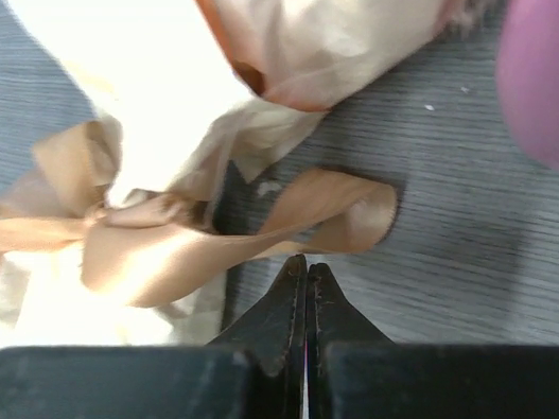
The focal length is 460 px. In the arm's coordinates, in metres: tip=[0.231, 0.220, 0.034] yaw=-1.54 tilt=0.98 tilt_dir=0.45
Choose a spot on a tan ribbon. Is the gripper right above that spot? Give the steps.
Tan ribbon: at (153, 257)
Where the gripper would land: (307, 273)
Offset right in the picture ≈ -0.005 m
Offset up in the picture ≈ 0.009 m
Picture right, in the arm's axes = (cos(yaw), sin(yaw)) = (cos(-1.54), sin(-1.54)) = (0.031, -1.000)
Picture up, in the arm's axes = (-sin(yaw), cos(yaw)) = (1.000, 0.031)
Move = offset right × picture right + offset up × picture up = -0.005 × (0.031, -1.000) + 0.009 × (1.000, 0.031) = (0.009, 0.005) m
Goal = tip + move = (0.231, 0.220) + (0.009, 0.005) = (0.240, 0.225) m
Distance to move = √(0.009² + 0.005²) = 0.010 m
Lined up (within 0.02 m)? 0.010 < 0.02, so yes
